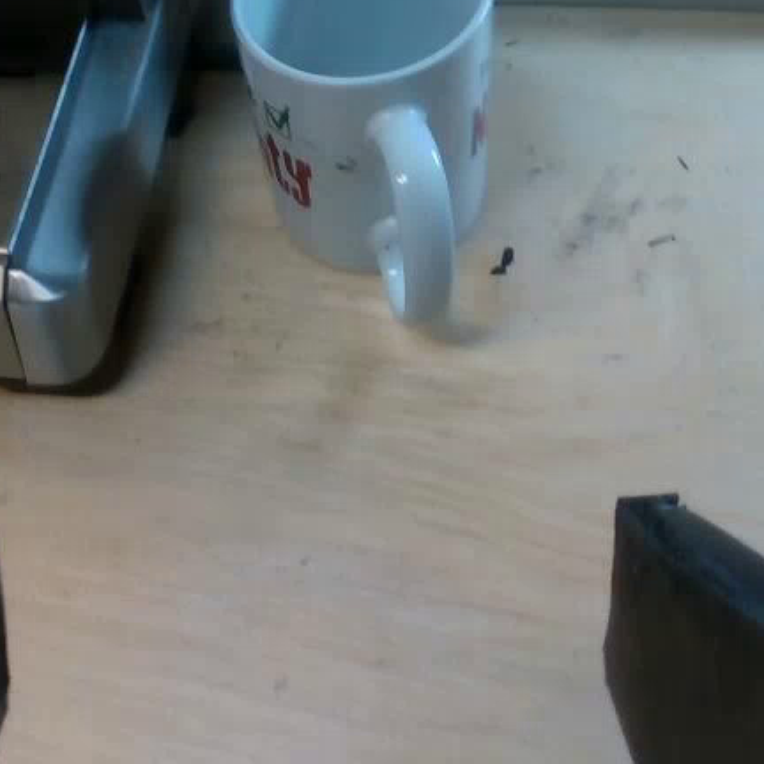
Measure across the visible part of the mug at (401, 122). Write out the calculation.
Physical size ~ 7.8 cm
Endpoints: (254, 117), (486, 126)
Apparent size = sqrt((486 - 254)**2 + (126 - 117)**2) = 232 px
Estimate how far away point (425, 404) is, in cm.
36.9
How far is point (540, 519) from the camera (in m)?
0.342
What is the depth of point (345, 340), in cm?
38.6
